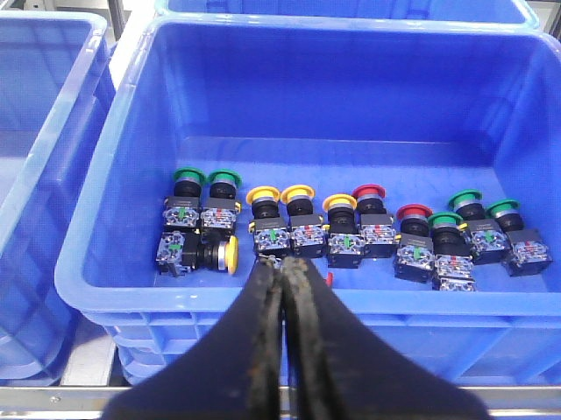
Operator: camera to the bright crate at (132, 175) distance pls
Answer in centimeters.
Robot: 35.9
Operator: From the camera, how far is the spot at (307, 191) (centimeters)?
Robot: 47.6
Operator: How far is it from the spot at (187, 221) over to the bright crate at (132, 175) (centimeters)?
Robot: 9.4
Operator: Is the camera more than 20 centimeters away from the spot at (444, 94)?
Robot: Yes.
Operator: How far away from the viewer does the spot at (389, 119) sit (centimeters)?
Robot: 54.3
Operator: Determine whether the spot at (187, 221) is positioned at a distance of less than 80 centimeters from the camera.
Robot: Yes.
